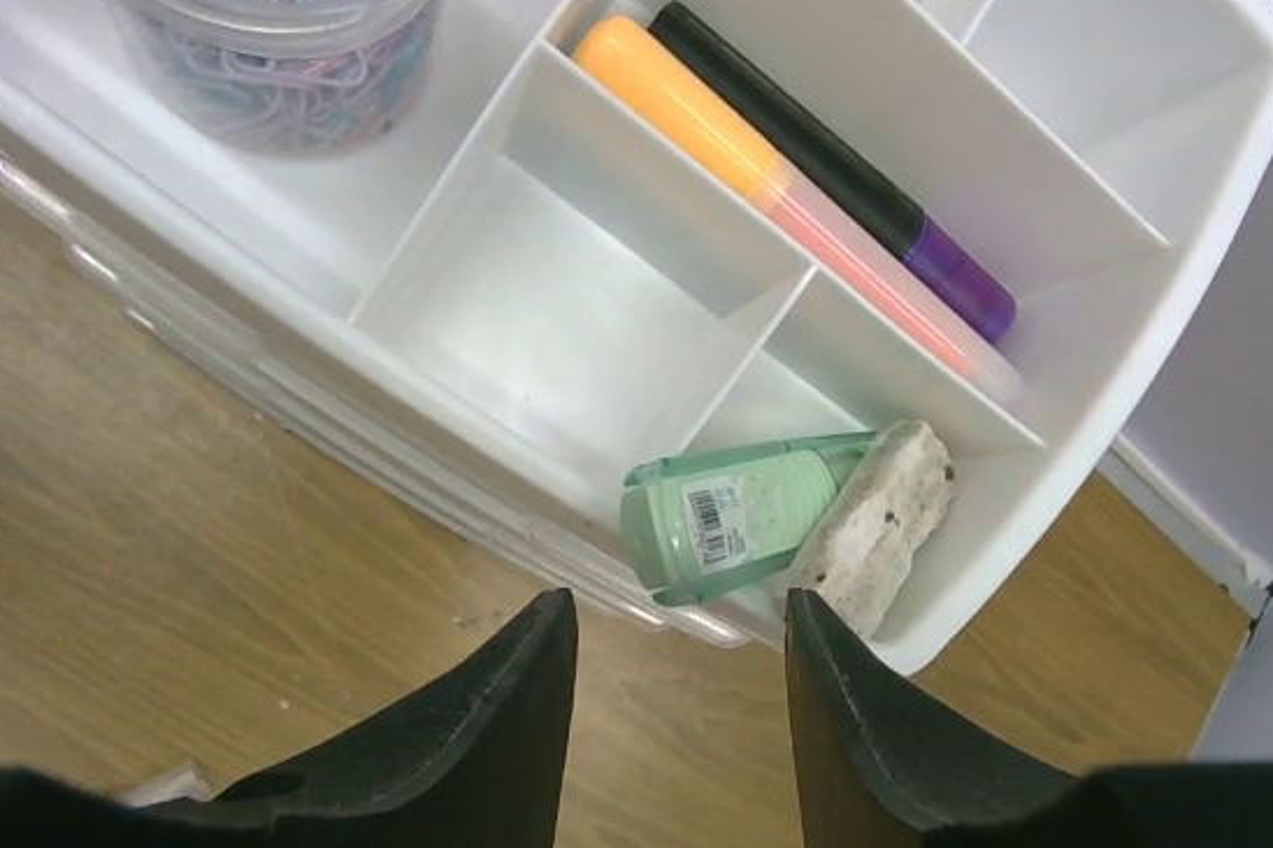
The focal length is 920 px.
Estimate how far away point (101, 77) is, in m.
0.17
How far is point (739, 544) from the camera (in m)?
0.17
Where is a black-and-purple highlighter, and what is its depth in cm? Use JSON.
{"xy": [856, 184], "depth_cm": 20.0}
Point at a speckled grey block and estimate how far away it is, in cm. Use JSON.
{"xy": [856, 556], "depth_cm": 17.6}
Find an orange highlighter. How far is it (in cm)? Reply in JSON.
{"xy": [619, 54], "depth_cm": 16.2}
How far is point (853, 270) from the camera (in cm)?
18.3
